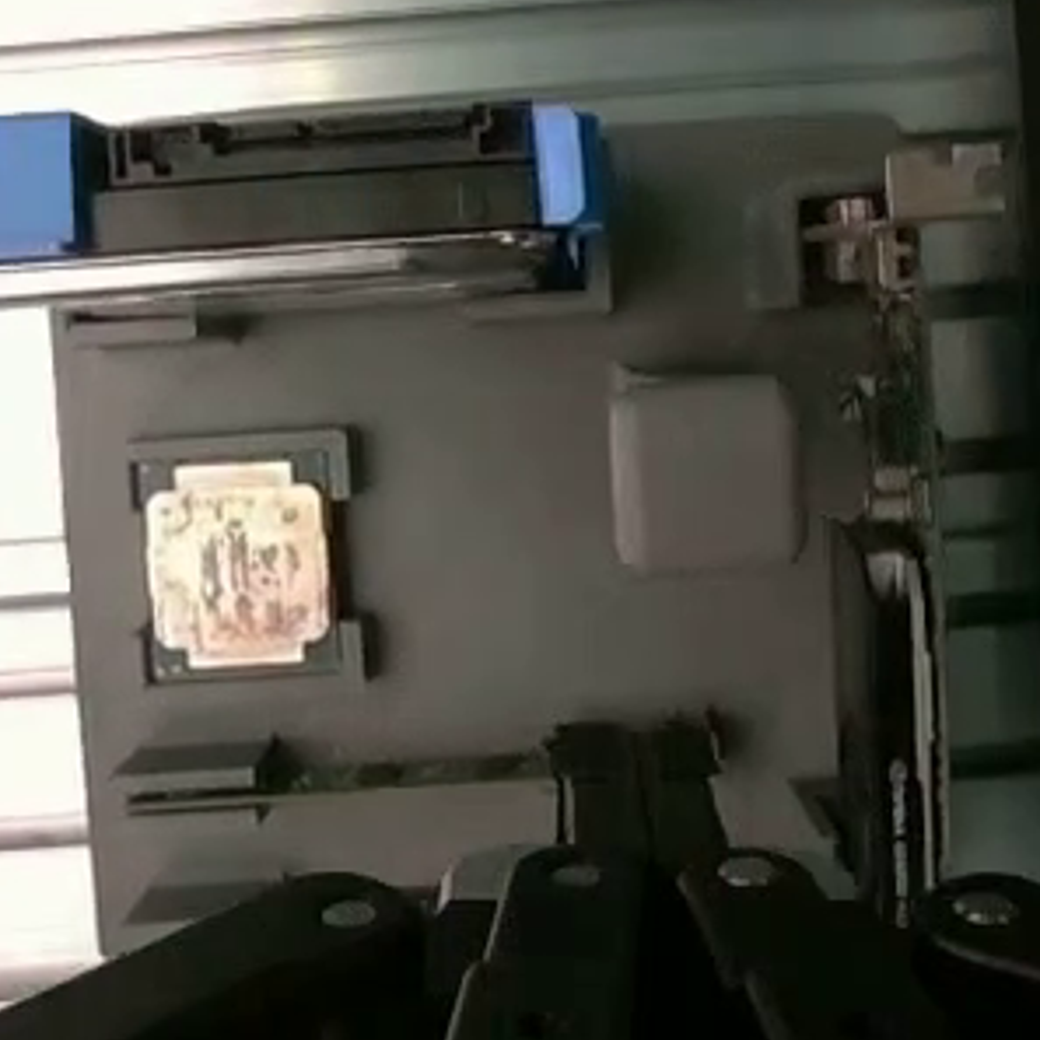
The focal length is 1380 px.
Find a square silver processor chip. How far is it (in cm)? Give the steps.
Pixel: (236, 534)
Opposite edges: (232, 462), (244, 665)
Size in pixels = sqrt((244 - 232)^2 + (665 - 462)^2) = 203 px
Real size: about 4.9 cm
Distance from the camera = focal length * real size / size in pixels = 1380 * 4.9 / 203 = 33.3 cm
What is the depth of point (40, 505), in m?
0.35
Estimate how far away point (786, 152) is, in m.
0.35
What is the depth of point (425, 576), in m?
0.35
